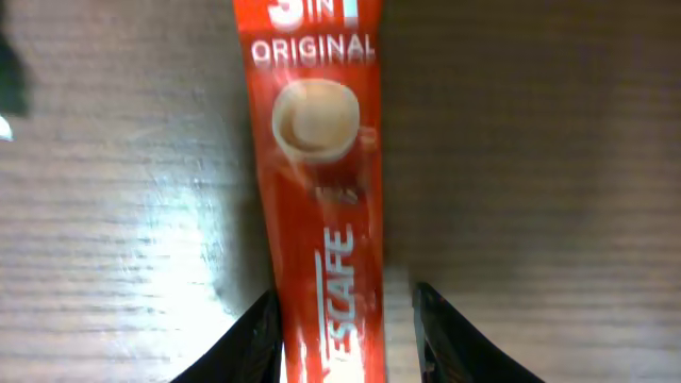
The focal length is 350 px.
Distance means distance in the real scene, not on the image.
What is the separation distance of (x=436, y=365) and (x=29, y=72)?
113 mm

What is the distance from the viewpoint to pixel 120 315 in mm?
93

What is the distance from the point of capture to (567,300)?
10.5 cm

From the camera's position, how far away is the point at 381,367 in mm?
89

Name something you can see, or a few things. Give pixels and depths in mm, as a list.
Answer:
- red coffee sachet (318, 160): 73 mm
- table (553, 160): 92 mm

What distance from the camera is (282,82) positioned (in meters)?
0.07

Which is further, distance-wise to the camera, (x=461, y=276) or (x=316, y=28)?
(x=461, y=276)

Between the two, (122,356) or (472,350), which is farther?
(122,356)

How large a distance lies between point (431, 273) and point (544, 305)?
0.04 metres

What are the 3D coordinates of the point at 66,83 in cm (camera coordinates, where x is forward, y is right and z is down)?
(7.7, -6.1, -2.4)

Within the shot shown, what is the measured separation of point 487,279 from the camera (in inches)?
3.94

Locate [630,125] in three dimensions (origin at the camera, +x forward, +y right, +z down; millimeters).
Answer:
(91, 78, -17)

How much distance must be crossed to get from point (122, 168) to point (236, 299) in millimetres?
45

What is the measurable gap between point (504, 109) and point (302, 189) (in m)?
0.06

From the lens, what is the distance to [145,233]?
88mm

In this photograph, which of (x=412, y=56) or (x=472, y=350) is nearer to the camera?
(x=472, y=350)

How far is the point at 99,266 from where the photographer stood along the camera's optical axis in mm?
89

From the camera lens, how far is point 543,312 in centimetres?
10.5
